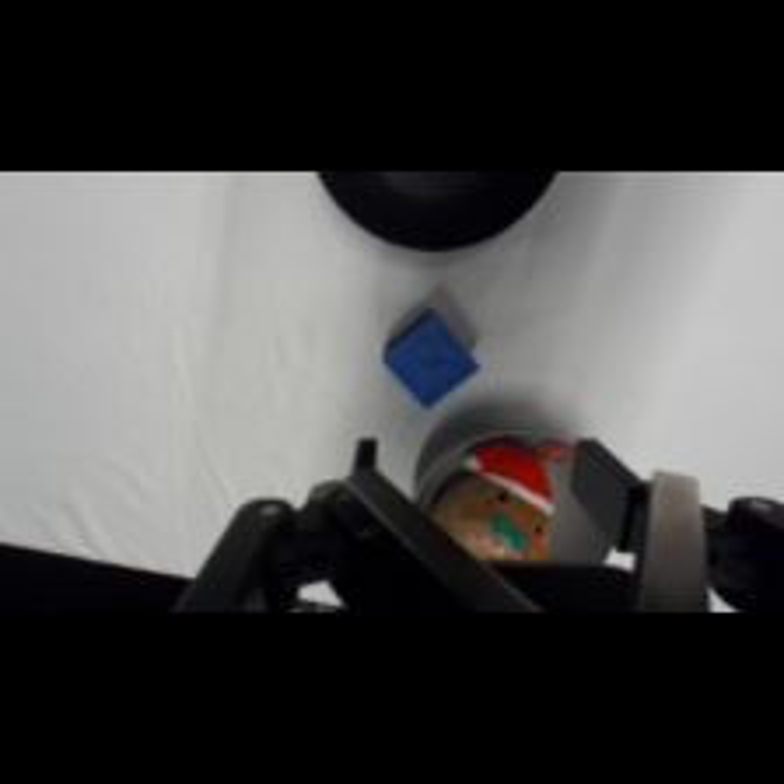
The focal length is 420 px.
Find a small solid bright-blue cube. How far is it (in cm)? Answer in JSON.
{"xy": [428, 362], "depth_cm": 32.8}
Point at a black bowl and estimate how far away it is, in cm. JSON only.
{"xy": [421, 211], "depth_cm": 33.2}
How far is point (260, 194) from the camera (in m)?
0.34
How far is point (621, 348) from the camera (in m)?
0.37
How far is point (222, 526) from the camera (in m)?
0.43
